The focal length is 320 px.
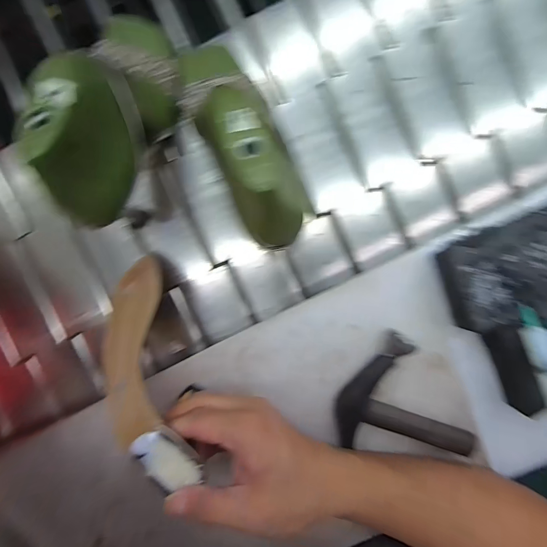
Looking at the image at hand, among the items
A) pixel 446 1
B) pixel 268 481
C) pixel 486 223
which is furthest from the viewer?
pixel 446 1

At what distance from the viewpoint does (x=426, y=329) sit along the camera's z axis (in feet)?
1.01

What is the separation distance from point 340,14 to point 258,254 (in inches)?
10.78

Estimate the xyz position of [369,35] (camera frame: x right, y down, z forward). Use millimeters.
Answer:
(103, -254, 341)

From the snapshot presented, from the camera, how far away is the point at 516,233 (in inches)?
10.58

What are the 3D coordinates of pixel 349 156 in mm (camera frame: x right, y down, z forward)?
(84, -129, 351)

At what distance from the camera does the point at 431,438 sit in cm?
29.5

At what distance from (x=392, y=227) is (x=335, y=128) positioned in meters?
0.13

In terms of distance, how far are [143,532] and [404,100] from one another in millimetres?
536

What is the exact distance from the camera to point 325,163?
0.35 metres

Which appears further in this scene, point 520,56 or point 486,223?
point 520,56

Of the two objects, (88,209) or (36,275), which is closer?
(88,209)

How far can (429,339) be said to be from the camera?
30.8cm

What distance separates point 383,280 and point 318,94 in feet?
0.70

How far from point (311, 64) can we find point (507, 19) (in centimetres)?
21.0

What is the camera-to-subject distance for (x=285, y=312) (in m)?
0.31

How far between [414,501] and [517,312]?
0.574 feet

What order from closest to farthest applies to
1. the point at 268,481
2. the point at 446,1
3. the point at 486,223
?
the point at 268,481 → the point at 486,223 → the point at 446,1

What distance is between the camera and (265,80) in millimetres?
343

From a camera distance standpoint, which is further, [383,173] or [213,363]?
[383,173]

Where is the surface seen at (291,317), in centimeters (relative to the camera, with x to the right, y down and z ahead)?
(1.8, 4.3, 31.1)

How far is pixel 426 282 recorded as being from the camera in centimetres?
30.4

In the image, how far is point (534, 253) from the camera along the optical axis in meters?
0.27
